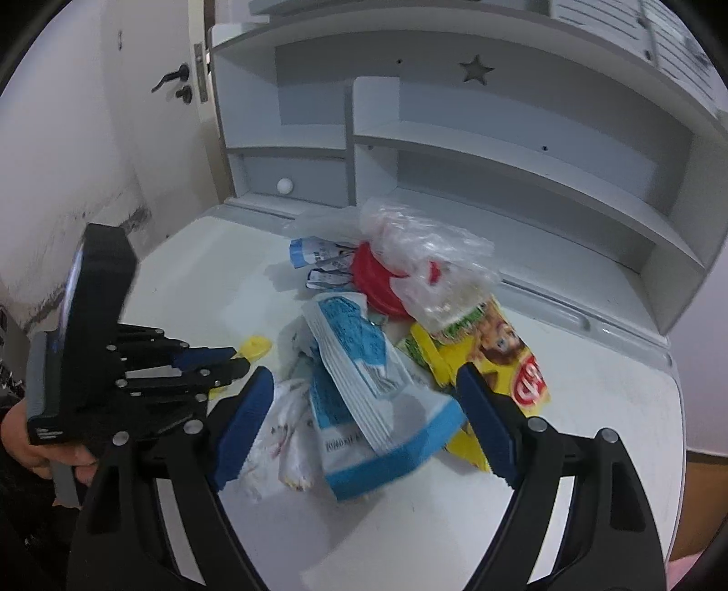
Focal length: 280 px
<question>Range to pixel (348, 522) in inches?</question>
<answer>5.3</answer>
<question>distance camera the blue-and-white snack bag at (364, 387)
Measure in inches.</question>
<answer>5.3</answer>
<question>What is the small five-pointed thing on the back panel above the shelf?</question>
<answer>It is a star-shaped decoration.</answer>
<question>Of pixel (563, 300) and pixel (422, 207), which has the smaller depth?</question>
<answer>pixel (563, 300)</answer>
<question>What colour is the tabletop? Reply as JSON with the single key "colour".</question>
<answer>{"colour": "white"}</answer>
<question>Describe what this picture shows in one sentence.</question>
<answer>A black gripper with blue pads reaches over a white desk with curved shelves behind it, where crumpled wrappers and bags in blue, white, yellow and clear plastic lie in a pile.</answer>
